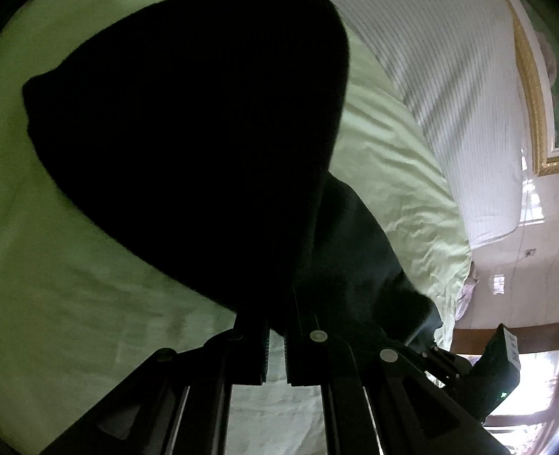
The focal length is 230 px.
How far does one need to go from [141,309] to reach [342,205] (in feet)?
0.561

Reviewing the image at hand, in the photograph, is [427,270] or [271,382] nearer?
[271,382]

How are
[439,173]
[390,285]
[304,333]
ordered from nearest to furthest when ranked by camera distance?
1. [304,333]
2. [390,285]
3. [439,173]

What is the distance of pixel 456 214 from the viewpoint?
55.7 cm

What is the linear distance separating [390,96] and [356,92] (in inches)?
4.78

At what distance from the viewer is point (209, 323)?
13.9cm

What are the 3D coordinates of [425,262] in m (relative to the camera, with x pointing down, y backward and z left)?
(0.071, -0.392, -0.297)

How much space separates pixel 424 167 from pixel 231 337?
529 millimetres

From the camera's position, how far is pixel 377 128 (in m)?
0.320

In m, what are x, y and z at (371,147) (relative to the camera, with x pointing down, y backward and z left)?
(-0.119, -0.304, -0.137)

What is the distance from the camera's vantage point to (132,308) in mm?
108

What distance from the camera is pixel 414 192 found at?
0.392m

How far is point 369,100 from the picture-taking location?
0.313m

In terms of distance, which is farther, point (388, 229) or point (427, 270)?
point (427, 270)

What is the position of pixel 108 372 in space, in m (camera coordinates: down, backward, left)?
(0.088, -0.088, 0.104)

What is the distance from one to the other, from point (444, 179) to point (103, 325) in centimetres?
70.3

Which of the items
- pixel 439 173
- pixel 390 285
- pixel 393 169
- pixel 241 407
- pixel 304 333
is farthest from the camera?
pixel 439 173

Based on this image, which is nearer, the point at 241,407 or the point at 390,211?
the point at 241,407

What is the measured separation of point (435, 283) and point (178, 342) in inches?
21.03

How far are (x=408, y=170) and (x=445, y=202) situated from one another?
0.247m

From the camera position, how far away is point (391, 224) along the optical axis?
0.324m

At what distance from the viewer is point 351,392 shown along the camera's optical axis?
0.154 feet

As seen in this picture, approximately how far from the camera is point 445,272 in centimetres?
50.8
